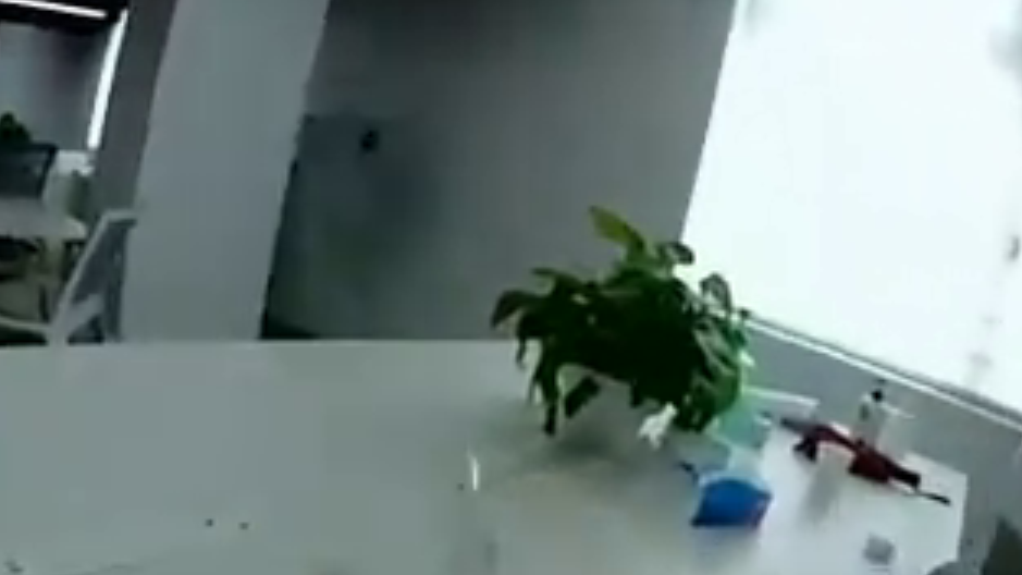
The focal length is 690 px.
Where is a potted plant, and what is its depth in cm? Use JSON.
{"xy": [641, 338], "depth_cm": 97.8}
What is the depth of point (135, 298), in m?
2.693
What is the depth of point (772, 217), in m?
2.355
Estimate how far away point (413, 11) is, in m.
3.316
